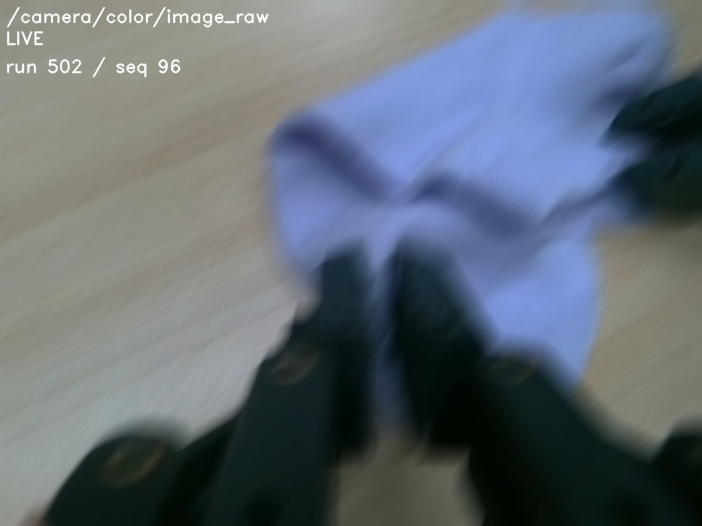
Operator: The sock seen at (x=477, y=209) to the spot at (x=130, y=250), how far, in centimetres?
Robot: 8.2 cm
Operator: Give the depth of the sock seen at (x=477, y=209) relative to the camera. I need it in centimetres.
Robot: 10.3 cm
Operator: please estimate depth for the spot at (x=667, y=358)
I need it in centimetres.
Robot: 11.9 cm
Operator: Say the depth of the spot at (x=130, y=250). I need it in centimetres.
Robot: 11.5 cm
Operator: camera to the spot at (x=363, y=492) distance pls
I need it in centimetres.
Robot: 10.0 cm
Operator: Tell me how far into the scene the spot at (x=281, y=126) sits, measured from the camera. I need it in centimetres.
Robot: 9.8 cm
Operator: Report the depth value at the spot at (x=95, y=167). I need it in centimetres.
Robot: 12.2 cm
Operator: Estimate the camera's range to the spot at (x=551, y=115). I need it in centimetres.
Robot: 13.4 cm
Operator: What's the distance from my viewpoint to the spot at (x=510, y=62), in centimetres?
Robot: 13.0 cm
